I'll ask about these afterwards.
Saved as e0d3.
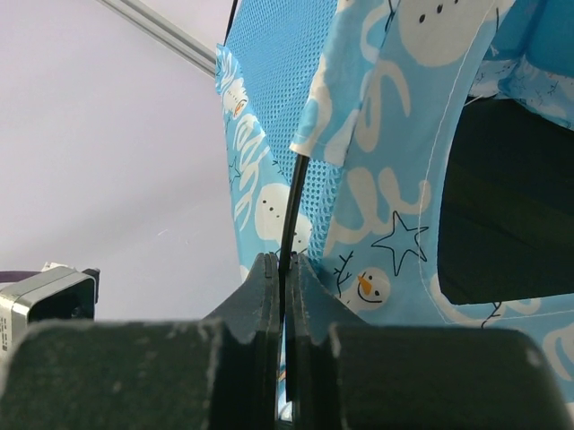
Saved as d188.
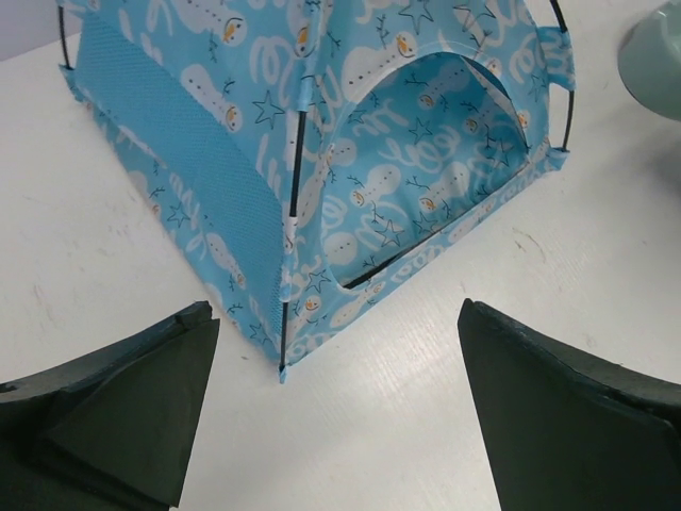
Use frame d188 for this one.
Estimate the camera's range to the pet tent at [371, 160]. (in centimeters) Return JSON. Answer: {"result_cm": 44.0}
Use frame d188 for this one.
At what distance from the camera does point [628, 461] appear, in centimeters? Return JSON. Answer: {"result_cm": 6.3}
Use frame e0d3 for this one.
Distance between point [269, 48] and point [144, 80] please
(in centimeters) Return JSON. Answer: {"result_cm": 45.9}
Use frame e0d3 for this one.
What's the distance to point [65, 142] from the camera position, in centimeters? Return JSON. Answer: {"result_cm": 54.1}
